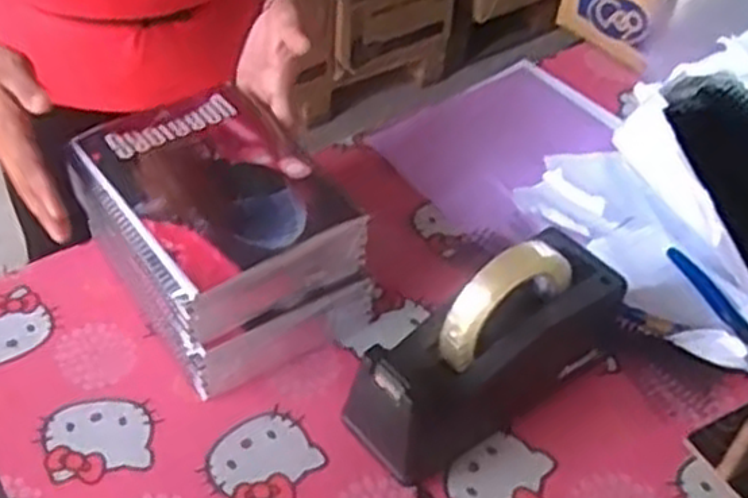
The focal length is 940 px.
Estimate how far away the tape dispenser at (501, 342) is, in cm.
66.8
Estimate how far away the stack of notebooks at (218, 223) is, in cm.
75.3
